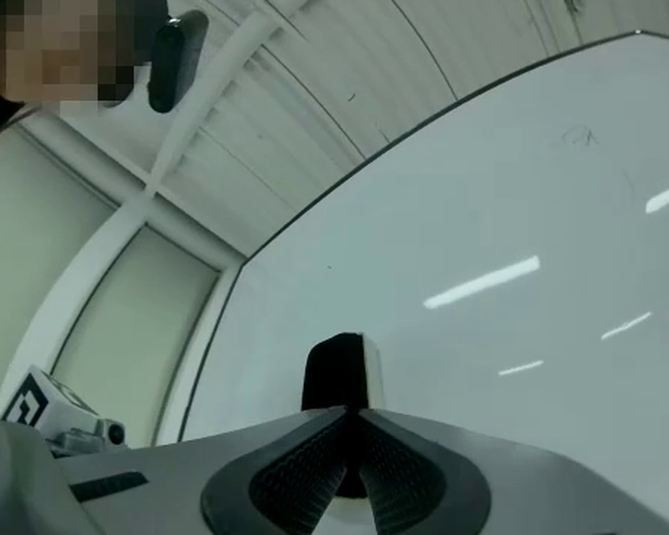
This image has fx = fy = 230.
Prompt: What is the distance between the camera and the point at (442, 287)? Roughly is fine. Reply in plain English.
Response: The depth of the point at (442, 287) is 8 inches.

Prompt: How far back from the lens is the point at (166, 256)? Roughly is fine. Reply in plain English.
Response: The depth of the point at (166, 256) is 57 inches.

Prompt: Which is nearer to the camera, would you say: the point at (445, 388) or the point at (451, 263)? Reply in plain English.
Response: Weighing the point at (445, 388) against the point at (451, 263) for camera distance, the nearer is the point at (445, 388).

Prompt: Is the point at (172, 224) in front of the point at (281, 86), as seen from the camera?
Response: no

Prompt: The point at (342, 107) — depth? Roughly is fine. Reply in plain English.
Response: The point at (342, 107) sits 49 inches from the camera.

